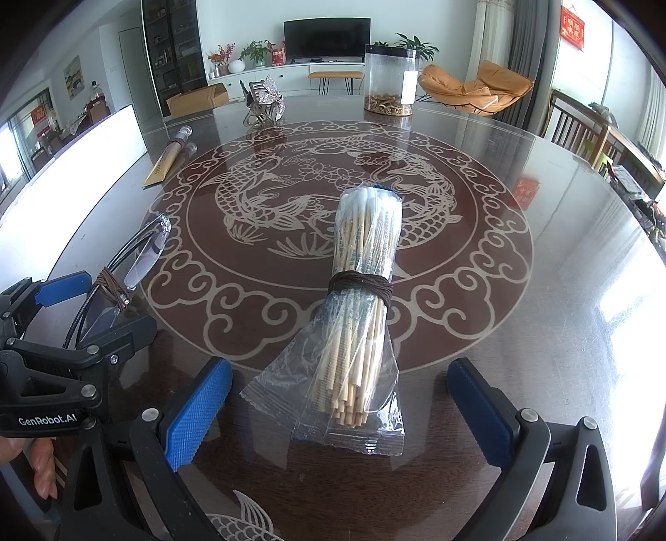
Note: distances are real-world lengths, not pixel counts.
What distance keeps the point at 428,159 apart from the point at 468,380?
0.777 feet

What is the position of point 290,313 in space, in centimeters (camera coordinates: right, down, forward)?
(-2.5, 1.5, 13.6)

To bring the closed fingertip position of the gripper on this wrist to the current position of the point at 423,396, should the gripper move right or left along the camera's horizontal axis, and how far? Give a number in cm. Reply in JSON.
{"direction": "right", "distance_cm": 3.9}

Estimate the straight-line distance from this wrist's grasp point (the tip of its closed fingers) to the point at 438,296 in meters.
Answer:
0.067

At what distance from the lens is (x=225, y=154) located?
260mm

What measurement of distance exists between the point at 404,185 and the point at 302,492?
227 mm

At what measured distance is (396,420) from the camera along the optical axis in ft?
0.323

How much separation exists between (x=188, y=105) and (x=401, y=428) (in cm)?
319.4

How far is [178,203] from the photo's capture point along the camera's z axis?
204 mm

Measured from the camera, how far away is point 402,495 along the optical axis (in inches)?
3.22

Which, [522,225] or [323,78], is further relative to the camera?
[323,78]

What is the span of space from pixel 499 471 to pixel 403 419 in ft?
0.200

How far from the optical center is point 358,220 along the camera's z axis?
0.423 ft

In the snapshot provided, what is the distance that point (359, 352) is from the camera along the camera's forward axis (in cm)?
9.7

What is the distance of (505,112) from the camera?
1515 mm

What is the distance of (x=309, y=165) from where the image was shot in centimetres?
22.9

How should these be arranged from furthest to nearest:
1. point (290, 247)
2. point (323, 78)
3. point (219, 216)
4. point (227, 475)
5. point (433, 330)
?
1. point (323, 78)
2. point (219, 216)
3. point (290, 247)
4. point (433, 330)
5. point (227, 475)

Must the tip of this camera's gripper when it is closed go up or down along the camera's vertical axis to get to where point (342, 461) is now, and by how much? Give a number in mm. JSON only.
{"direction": "down", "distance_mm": 39}

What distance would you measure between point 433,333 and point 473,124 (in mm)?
431

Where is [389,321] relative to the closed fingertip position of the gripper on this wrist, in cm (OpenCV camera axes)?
(2.6, -1.8, 0.4)

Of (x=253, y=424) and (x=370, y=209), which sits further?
(x=370, y=209)

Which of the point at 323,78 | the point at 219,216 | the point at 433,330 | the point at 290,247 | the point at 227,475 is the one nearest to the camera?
the point at 227,475

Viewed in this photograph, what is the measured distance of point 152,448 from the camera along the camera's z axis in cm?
4.7

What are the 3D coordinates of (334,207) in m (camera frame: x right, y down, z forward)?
(-0.002, -0.060, 0.188)

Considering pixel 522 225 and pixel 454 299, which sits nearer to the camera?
pixel 454 299

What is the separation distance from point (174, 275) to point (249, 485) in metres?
0.139

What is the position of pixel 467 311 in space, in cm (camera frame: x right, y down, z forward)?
(7.5, 1.5, 13.4)
